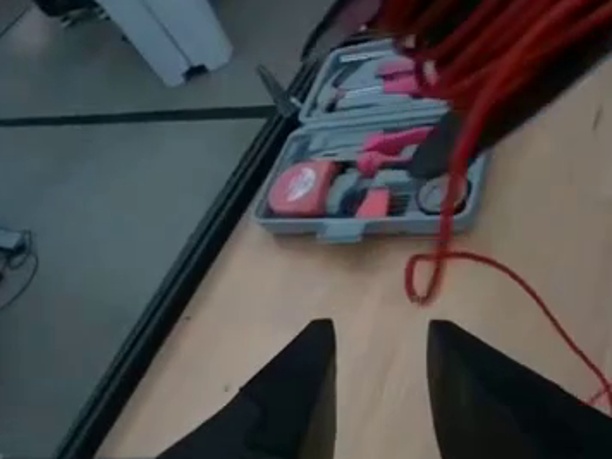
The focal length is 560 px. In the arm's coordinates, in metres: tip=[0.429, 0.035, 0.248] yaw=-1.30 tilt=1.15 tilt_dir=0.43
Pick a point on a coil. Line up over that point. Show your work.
Coil: pixel (520, 7)
Spot straight below the gripper: below the picture
Offset right in the picture ≈ 0.039 m
Offset up in the picture ≈ 0.033 m
Picture right, in the arm's axes = (cos(yaw), sin(yaw)) = (cos(-1.30), sin(-1.30)) = (0.267, -0.964)
Picture up, in the arm's axes = (-sin(yaw), cos(yaw)) = (0.964, 0.267)
Move = offset right × picture right + offset up × picture up = 0.039 × (0.267, -0.964) + 0.033 × (0.964, 0.267) = (0.042, -0.029) m
Goal = tip + move = (0.429, 0.035) + (0.042, -0.029) = (0.471, 0.006) m
Length of the move = √(0.042² + (-0.029)²) = 0.051 m
Already lined up (within 0.02 m)? 0.051 ≥ 0.02, so no
